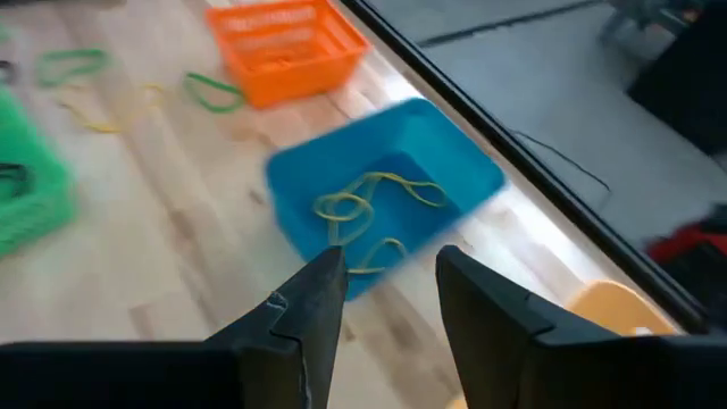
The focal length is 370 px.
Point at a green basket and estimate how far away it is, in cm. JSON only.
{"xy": [34, 214], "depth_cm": 26.2}
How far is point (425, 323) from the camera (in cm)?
31.0
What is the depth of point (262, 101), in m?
0.396
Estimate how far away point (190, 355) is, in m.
0.034
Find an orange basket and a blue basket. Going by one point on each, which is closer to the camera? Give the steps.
Orange basket: at (291, 44), depth ≈ 46.7 cm
Blue basket: at (407, 142), depth ≈ 39.7 cm
Comparison: 39.7 < 46.7
Closer: blue basket
